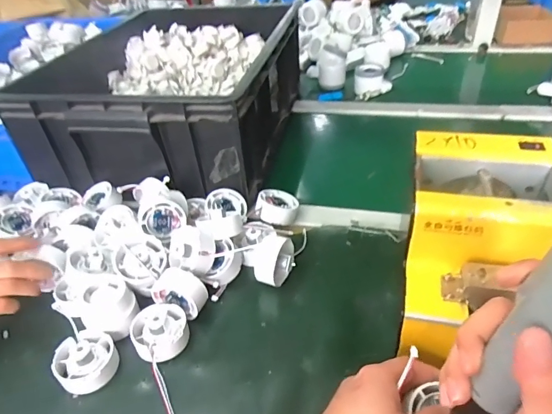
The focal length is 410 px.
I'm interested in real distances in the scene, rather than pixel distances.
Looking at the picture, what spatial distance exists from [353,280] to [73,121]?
398 millimetres

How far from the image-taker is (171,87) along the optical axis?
740 mm

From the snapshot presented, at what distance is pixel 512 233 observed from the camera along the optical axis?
32.7 cm

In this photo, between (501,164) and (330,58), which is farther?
(330,58)

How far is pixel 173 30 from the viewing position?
2.781 feet

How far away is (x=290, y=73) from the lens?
0.820 metres

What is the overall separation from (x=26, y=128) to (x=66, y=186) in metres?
0.096

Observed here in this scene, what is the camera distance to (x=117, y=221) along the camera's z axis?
0.495 m

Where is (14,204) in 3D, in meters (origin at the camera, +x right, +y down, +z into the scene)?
(-0.371, -0.003, 0.579)

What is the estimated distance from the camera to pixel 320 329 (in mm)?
423

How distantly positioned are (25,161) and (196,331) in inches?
15.59

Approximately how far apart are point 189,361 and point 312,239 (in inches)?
8.08

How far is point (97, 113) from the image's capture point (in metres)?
0.509

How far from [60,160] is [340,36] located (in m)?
0.720

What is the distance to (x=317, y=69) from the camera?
2.960 feet

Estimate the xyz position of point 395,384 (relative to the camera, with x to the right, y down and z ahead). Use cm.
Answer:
(8.6, 12.7, 29.2)

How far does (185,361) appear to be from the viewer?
0.399 metres

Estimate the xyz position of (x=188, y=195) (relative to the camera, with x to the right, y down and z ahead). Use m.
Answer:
(-0.125, -0.016, 0.586)

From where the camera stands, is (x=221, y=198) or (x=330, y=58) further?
(x=330, y=58)

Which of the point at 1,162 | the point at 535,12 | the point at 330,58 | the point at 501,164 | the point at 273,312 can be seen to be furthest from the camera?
the point at 535,12

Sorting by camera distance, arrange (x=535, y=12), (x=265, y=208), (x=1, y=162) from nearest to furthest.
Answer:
1. (x=265, y=208)
2. (x=1, y=162)
3. (x=535, y=12)

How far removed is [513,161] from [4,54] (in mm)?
1096
